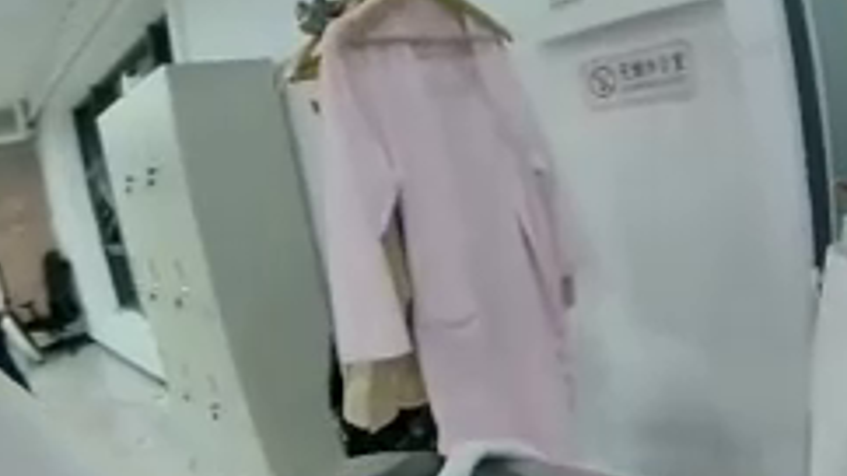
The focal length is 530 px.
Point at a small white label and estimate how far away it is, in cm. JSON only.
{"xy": [635, 75], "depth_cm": 109.7}
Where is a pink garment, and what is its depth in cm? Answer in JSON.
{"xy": [432, 138], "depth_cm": 84.5}
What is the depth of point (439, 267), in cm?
82.0
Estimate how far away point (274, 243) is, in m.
1.767
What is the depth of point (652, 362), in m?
1.216
